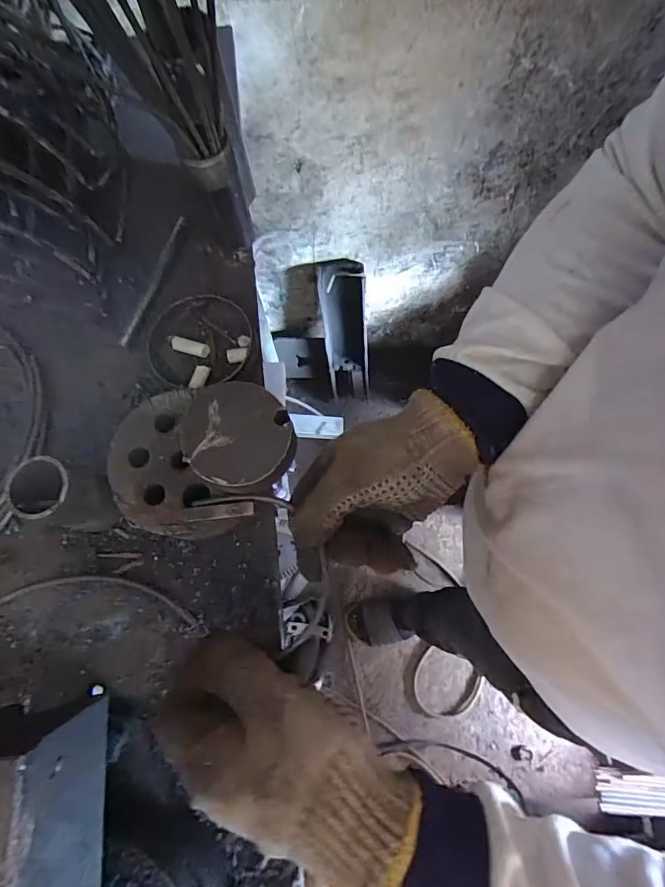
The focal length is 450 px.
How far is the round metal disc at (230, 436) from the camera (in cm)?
29.2
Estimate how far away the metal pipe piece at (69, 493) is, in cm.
31.6
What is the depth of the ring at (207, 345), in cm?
38.9
